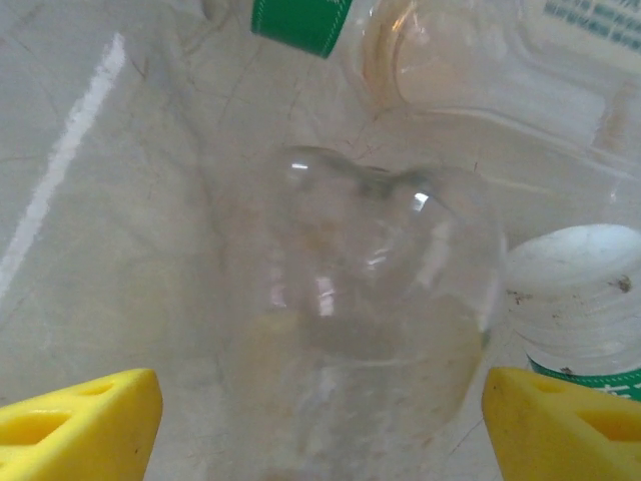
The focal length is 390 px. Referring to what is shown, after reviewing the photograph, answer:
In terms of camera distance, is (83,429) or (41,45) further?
(41,45)

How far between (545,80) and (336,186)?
0.081 m

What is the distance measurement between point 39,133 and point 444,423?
6.29 inches

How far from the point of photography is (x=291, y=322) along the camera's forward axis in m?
0.127

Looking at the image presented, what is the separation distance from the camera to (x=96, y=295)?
0.114 meters

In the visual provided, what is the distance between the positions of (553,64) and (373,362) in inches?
4.65

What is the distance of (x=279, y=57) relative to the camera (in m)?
0.115

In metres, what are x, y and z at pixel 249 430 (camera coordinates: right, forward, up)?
(-0.022, 0.129, -0.062)

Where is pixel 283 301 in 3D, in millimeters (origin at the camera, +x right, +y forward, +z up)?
(-10, 125, -19)

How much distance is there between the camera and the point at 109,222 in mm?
112

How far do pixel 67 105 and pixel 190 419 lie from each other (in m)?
0.099

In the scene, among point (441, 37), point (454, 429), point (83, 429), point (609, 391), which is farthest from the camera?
point (454, 429)

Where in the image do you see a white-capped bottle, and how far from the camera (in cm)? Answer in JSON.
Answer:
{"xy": [581, 311], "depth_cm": 9.9}

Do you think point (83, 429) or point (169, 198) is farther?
point (169, 198)

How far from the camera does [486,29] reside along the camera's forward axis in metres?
0.126

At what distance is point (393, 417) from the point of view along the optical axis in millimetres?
139

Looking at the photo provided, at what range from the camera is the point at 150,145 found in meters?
0.111

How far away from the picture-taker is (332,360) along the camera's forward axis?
13.2 cm
